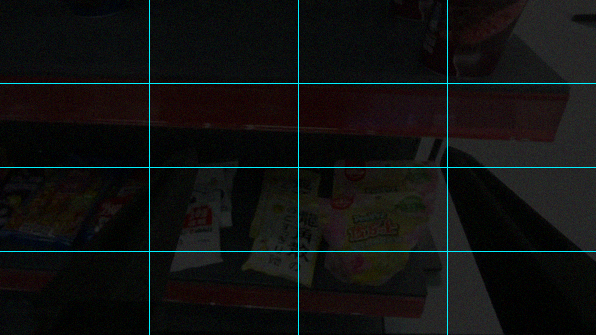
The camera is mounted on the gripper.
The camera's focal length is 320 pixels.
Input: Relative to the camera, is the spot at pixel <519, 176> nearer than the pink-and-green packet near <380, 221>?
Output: no
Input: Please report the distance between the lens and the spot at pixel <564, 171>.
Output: about 144.2 centimetres
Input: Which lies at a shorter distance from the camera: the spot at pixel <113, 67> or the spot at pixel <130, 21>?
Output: the spot at pixel <113, 67>
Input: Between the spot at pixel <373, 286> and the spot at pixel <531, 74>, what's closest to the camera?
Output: the spot at pixel <531, 74>
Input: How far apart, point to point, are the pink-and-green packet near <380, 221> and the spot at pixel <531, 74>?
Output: about 29.0 centimetres
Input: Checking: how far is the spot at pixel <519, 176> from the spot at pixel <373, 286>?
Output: about 121.4 centimetres
